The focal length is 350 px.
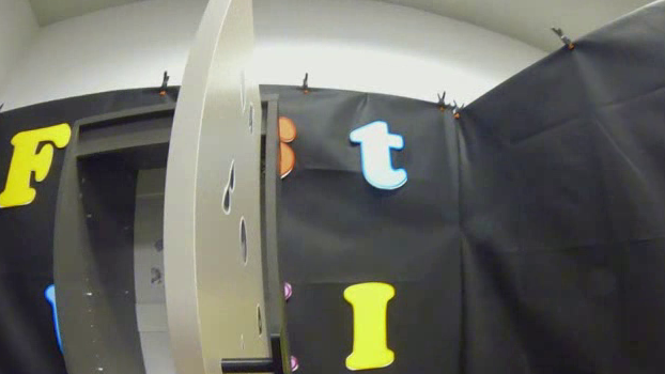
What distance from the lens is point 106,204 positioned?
0.61 metres

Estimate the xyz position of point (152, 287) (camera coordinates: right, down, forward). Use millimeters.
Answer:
(-422, 241, 701)

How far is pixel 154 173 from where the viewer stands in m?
0.79

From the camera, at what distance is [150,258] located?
2.380ft

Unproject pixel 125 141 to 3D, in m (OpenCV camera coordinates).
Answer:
(-0.360, -0.111, 0.538)

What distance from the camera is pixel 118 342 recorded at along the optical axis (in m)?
0.56

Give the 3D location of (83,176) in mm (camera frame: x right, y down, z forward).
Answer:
(-457, -53, 532)

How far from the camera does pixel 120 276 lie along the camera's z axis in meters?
0.64

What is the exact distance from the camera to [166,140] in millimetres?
547

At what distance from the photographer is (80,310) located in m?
0.46

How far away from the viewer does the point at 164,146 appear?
57.4cm

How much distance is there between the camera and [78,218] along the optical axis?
50.5 centimetres
